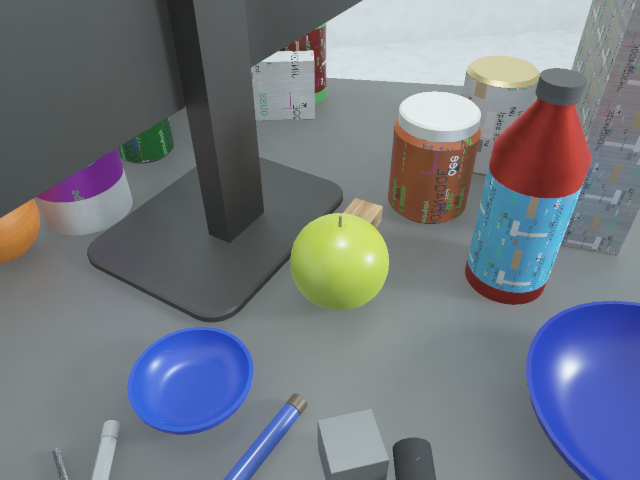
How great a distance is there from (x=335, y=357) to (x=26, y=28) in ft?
0.974

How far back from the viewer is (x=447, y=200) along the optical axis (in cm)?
52.2

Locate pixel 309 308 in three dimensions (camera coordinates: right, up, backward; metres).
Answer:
(-0.009, -0.058, -0.463)

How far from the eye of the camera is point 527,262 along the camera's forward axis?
1.417 feet

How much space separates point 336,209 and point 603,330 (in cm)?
26.8

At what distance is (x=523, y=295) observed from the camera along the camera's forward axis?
0.457 meters

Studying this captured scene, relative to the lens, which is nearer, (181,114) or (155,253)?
(155,253)

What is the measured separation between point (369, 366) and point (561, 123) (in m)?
0.220

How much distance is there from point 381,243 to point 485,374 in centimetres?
12.5

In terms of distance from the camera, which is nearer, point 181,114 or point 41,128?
point 41,128

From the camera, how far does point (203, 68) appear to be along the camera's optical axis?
0.401 metres

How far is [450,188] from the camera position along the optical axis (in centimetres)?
51.3

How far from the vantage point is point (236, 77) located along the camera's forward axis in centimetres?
43.7

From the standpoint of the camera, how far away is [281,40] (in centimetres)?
51.9

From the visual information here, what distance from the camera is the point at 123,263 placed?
1.612 ft

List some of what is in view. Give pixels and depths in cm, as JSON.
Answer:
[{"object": "bolt", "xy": [60, 464], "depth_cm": 35.4}, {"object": "bottle", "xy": [530, 193], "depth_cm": 39.2}]

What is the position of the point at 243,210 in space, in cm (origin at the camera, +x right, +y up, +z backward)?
(-7.1, 2.8, -51.2)

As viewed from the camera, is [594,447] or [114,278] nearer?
[594,447]
